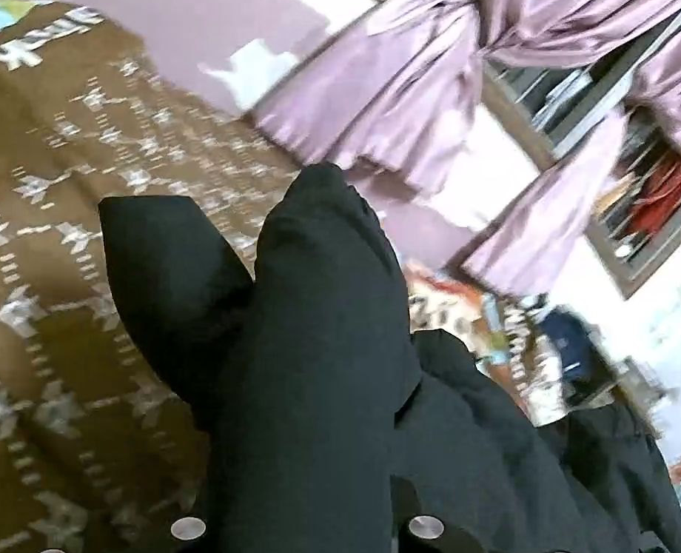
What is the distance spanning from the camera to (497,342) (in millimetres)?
1229

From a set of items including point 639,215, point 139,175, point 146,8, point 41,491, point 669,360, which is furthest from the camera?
point 669,360

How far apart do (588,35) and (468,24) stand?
0.348 m

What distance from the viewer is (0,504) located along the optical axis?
154 millimetres

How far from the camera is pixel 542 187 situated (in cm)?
127.9

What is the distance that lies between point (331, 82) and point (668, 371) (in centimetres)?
242.2

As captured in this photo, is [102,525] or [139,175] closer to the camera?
[102,525]

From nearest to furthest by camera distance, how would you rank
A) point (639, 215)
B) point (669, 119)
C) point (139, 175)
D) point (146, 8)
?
point (139, 175)
point (146, 8)
point (669, 119)
point (639, 215)

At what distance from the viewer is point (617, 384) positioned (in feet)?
4.527

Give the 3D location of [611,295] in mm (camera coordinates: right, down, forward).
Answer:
(1175, 53, 1711)

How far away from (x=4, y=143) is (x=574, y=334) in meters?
1.677

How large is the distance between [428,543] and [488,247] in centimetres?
134.8

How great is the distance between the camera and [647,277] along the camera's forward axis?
5.602 ft

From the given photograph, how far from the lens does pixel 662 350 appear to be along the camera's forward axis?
2.137 meters

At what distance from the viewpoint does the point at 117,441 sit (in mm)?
233

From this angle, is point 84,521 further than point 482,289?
No

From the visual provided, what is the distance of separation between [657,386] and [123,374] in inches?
99.44

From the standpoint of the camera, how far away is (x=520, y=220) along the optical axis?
51.48 inches

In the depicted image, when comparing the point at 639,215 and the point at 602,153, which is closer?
the point at 602,153

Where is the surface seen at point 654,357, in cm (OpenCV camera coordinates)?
(184.1, 40.8, 215.1)

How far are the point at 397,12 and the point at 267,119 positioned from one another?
1.278ft

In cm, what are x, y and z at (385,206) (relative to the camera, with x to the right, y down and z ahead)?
(12.5, -19.6, 125.0)

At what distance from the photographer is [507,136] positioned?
3.922 feet
